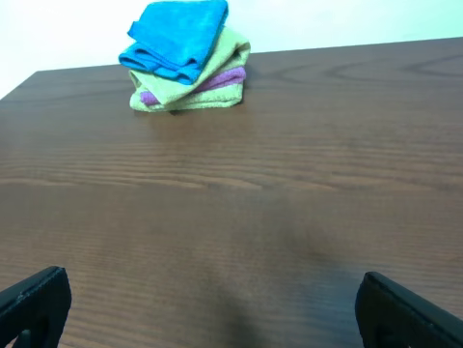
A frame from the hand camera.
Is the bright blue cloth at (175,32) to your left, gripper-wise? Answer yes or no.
yes

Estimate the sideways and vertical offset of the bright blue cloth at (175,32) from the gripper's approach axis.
left 5.0 cm / up 5.8 cm

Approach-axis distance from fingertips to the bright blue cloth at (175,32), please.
40.1 cm

